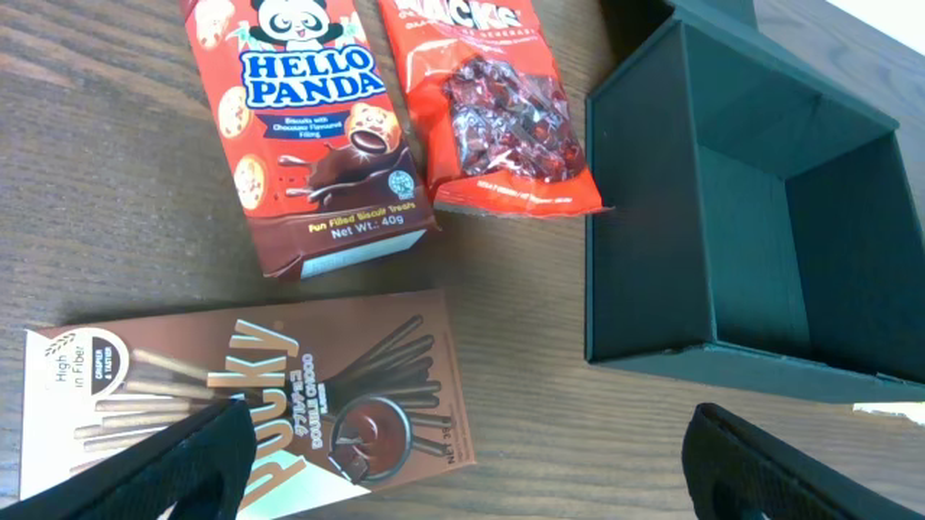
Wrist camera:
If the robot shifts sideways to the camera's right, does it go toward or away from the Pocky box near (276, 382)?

Away from

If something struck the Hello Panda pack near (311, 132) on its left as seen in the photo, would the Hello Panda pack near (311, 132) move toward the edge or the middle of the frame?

The middle

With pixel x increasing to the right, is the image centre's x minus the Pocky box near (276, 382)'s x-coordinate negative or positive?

Positive

